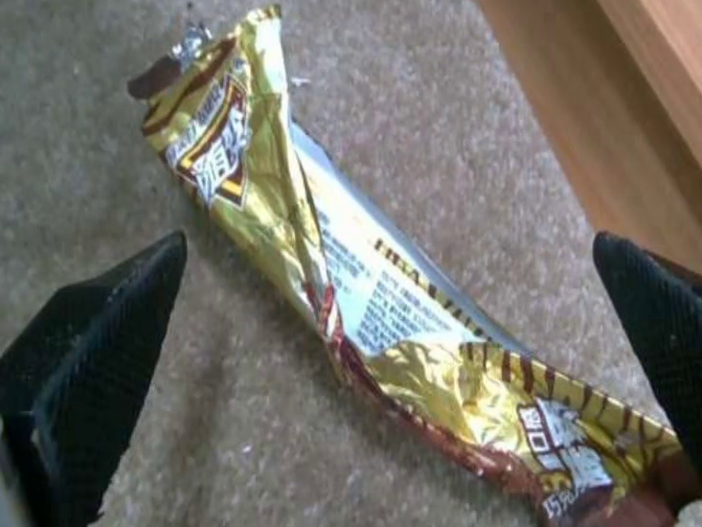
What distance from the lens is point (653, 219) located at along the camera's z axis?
212 millimetres

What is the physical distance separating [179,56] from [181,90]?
0.85 inches

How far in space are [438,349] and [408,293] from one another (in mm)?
18

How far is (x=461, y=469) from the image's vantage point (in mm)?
162

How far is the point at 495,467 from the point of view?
0.524 feet

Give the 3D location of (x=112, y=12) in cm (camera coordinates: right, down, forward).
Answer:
(-9.5, -7.5, 18.1)

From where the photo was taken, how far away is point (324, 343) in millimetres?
158

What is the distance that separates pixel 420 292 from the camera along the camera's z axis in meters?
0.17

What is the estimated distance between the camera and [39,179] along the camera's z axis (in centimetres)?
15.1

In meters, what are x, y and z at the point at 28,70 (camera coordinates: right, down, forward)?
(-0.115, -0.052, 0.162)

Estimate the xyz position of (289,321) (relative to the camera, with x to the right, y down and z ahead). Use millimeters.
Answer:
(-21, 15, 162)

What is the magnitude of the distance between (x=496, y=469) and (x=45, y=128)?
0.18 metres

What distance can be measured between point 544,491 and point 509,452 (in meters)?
0.02

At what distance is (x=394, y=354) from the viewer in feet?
0.53

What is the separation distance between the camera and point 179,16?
189mm

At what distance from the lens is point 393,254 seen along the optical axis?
0.17 m

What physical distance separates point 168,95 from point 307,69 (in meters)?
0.06
